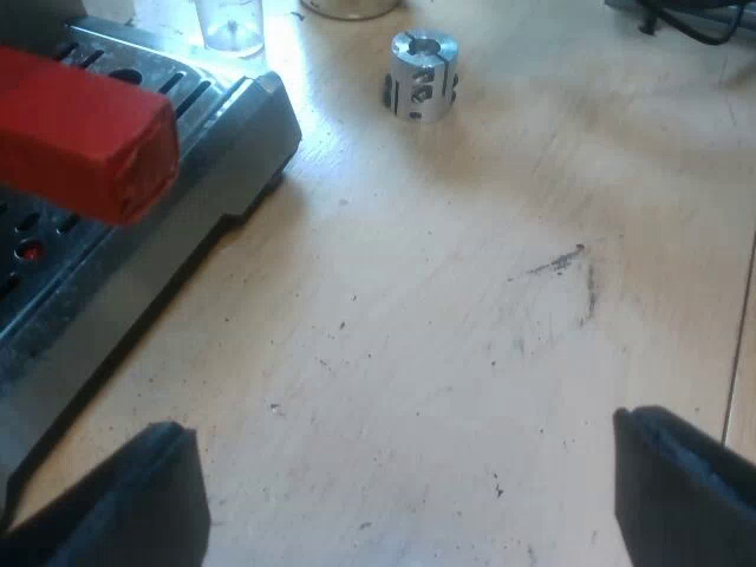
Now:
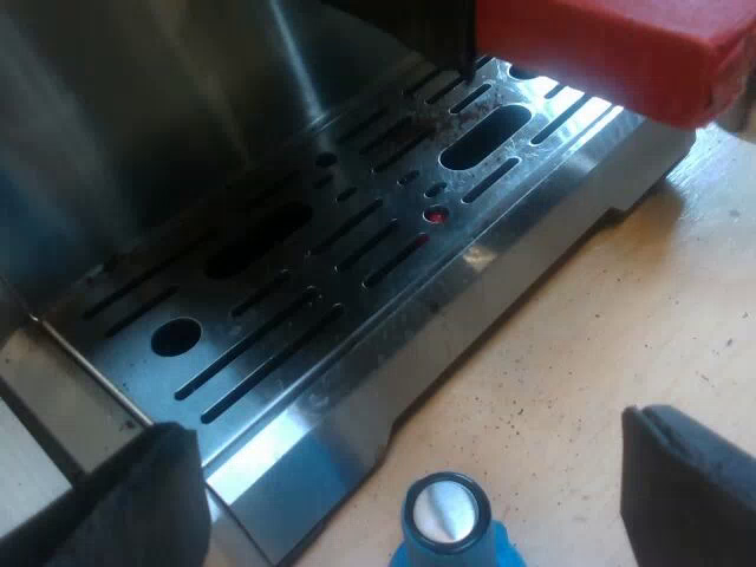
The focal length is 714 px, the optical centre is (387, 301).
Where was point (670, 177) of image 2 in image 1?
[286, 173]
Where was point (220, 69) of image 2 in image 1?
out of view
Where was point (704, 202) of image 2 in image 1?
[317, 194]
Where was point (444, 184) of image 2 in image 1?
[38, 214]
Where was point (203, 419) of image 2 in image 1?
out of view
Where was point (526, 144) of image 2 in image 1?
hidden
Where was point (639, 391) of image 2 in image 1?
[267, 387]
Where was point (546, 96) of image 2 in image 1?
hidden
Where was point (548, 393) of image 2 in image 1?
[183, 407]
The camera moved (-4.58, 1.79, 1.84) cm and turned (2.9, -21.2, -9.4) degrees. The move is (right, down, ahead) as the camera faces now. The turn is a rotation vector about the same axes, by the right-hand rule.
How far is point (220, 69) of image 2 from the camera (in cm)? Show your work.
Same point in image 1: out of view, so can't triangulate
Depth ≈ 30.6 cm
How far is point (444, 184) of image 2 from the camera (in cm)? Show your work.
Same point in image 1: (38, 214)
Lens distortion: small
Without the rotation = (38, 214) rotated by (-2.9, 21.2, 9.4) degrees = (340, 228)
Parallax in x = 340 − 444 = -104 px
Pixels from centre = 340 − 387 = -47 px
Depth = (focal length × move right − pixels from centre × move ahead) / parallax = (714 × (-4.58) − (-47) × 1.84) / (-104) = (-3270.12 − (-86.48)) / (-104) = -3183.64 / (-104) = 30.6 cm
